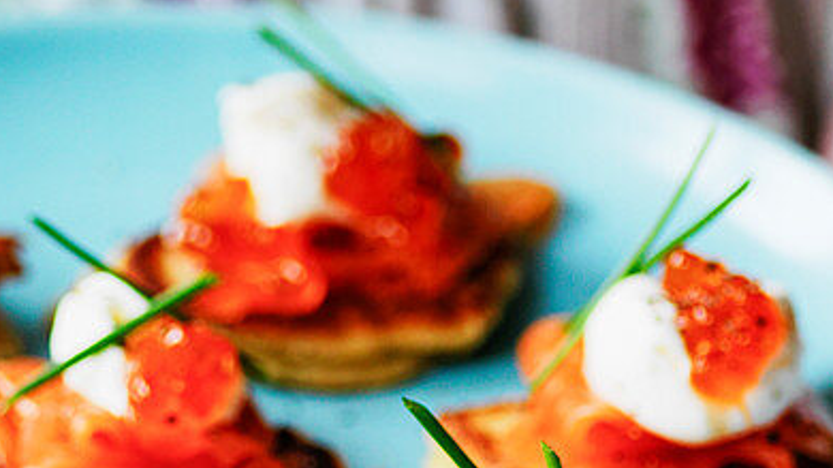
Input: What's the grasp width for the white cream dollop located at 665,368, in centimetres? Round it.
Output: 3 centimetres
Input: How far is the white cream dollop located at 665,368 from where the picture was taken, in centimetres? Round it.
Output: 44 centimetres
